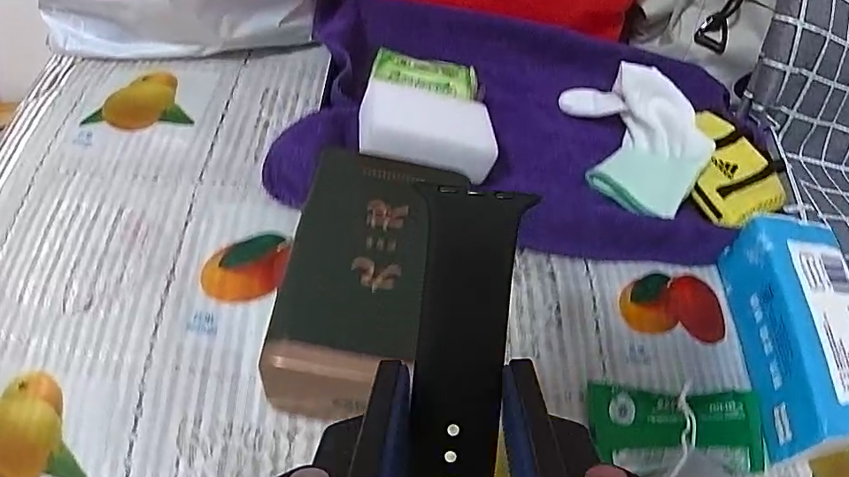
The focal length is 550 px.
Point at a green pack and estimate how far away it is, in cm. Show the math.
Position in the image: (423, 71)
Opposite edges: (372, 63), (477, 86)
Apparent size = sqrt((477 - 372)^2 + (86 - 63)^2) = 107 px
Real size ≈ 7.5 cm
Depth = focal length * real size / apparent size = 550 * 7.5 / 107 = 38.6 cm
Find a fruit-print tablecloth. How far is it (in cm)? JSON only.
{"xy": [107, 296], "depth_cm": 25.7}
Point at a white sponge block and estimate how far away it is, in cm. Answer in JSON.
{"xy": [426, 133], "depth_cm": 31.2}
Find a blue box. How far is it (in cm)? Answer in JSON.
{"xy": [806, 342], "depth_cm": 26.6}
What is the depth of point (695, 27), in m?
0.453
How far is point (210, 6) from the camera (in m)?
0.328
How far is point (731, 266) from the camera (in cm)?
34.3
